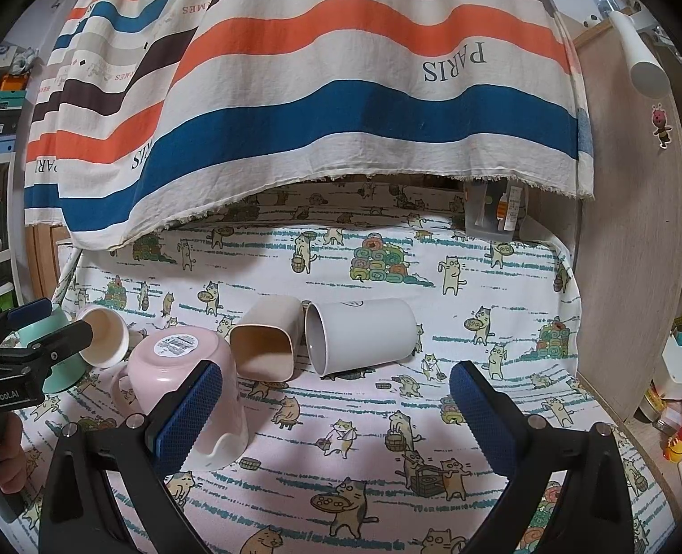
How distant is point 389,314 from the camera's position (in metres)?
0.297

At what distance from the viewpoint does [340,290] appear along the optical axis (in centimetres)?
36.4

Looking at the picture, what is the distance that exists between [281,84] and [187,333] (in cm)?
30.6

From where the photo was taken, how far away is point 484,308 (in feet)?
1.104

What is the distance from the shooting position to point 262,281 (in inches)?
14.74

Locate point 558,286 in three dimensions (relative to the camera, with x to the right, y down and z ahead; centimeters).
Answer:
(33.4, 1.3, 32.6)

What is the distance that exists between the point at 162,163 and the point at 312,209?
25.7 centimetres

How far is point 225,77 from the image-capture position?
0.236 meters

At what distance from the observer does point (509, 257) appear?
1.074 feet

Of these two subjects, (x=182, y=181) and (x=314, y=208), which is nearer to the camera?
(x=182, y=181)

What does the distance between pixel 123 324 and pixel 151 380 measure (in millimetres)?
215

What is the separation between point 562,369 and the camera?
285 mm

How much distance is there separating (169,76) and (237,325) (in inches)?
16.72

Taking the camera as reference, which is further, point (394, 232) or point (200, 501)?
point (394, 232)

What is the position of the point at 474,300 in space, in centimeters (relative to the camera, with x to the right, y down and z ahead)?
(17.9, 3.1, 33.9)

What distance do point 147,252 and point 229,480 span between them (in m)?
0.407

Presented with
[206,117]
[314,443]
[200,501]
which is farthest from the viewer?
[206,117]

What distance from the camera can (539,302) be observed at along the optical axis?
330 mm

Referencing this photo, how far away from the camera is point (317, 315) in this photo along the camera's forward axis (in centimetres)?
32.3

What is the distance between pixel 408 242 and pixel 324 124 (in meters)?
0.179

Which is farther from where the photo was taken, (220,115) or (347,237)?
(347,237)

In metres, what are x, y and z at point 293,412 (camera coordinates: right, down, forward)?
(-0.045, 0.127, 0.235)

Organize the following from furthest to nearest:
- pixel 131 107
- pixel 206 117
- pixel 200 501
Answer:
pixel 131 107
pixel 206 117
pixel 200 501
